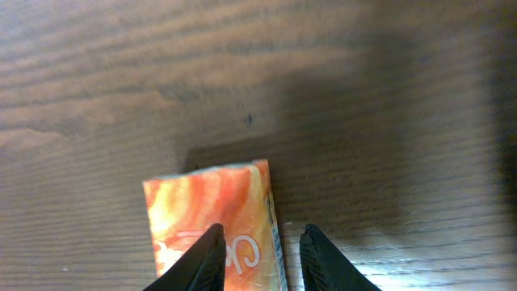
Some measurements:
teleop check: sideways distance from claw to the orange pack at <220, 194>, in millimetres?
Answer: left by 14mm
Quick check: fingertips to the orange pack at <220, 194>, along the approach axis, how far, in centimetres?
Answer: 0.9cm
